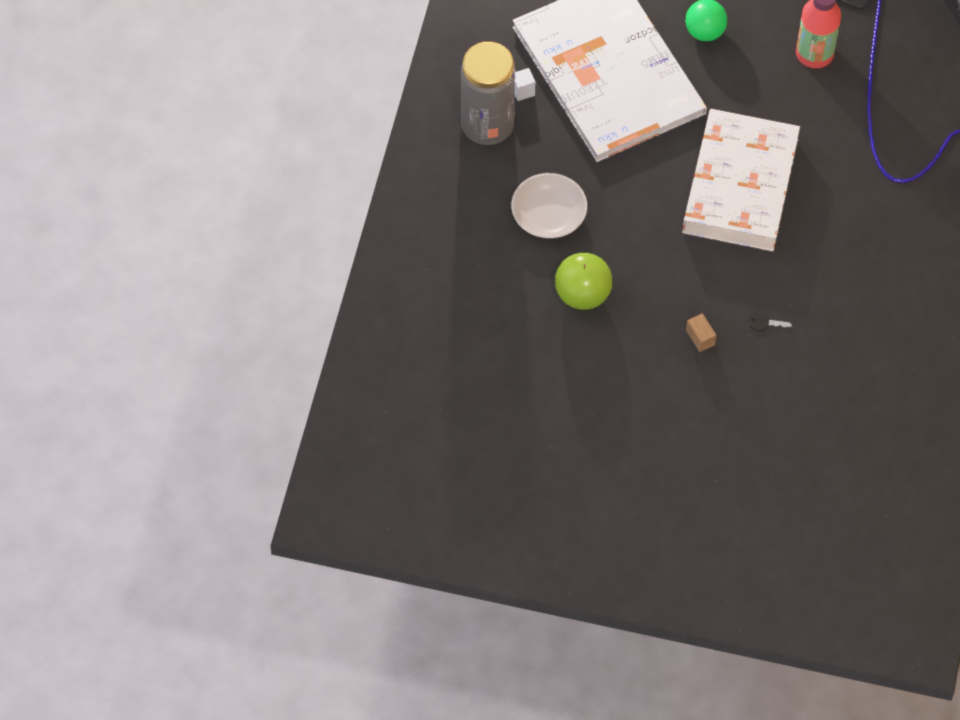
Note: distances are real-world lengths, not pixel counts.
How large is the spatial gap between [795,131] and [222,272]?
3.756 feet

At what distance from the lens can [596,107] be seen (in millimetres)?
4143

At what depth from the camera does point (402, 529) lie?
3863 mm

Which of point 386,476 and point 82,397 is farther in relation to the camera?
point 82,397

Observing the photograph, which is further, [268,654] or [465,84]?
[268,654]

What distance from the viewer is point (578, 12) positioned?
4.216 metres

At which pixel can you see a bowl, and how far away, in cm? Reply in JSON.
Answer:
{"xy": [549, 205], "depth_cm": 408.5}

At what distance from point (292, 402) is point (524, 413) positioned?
0.894m

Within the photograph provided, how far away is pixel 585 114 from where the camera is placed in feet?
13.573

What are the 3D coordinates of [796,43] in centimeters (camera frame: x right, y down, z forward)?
(43.6, -43.6, 421.5)

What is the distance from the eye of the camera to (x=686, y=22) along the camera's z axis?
13.757ft

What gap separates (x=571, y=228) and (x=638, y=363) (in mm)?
213

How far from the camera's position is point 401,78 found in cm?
505.1

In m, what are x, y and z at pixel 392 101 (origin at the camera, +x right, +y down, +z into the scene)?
(-0.144, -0.424, 5.029)

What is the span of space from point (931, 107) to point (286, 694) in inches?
50.56

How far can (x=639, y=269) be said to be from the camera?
4.044 m

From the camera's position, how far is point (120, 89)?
198.34 inches

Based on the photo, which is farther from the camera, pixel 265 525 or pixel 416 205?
pixel 265 525

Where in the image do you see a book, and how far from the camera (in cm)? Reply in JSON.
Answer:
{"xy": [741, 180], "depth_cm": 407.0}
